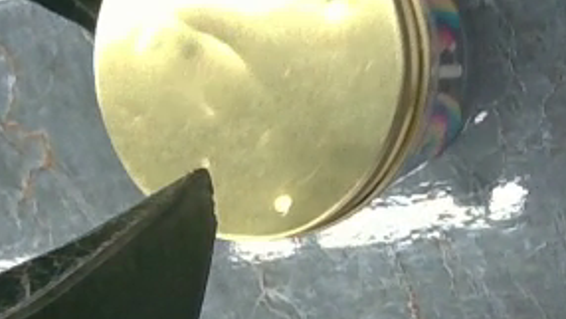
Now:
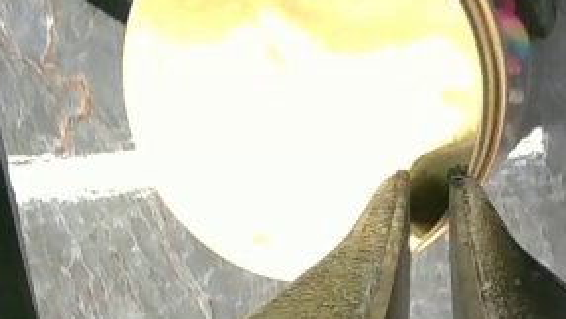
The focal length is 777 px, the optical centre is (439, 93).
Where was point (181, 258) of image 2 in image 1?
hidden
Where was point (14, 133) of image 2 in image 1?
out of view
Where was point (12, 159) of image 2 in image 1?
out of view
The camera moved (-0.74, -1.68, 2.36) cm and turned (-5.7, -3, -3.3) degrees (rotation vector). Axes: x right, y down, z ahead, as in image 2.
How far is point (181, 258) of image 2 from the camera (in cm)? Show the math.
In image 1: hidden, so can't triangulate
Estimated depth ≈ 25.8 cm
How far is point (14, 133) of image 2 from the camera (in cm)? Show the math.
In image 1: out of view, so can't triangulate
Estimated depth ≈ 27.2 cm
